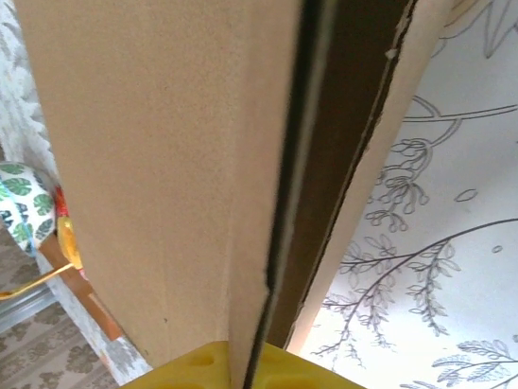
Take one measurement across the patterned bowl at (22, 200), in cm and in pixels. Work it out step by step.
Physical size ~ 9.3 cm
Edges: (2, 162), (45, 239)
Size in the image = sqrt((45 - 2)**2 + (239 - 162)**2) = 88 px
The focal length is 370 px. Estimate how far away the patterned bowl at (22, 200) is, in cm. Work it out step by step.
Distance from the camera = focal length * physical size / size in the image = 370 * 9.3 / 88 = 39.1 cm
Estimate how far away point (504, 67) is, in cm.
9.5
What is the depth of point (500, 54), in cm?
9.5
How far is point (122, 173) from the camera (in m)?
0.158
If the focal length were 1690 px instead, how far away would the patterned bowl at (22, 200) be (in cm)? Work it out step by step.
Distance from the camera = focal length * physical size / size in the image = 1690 * 9.3 / 88 = 178.6 cm
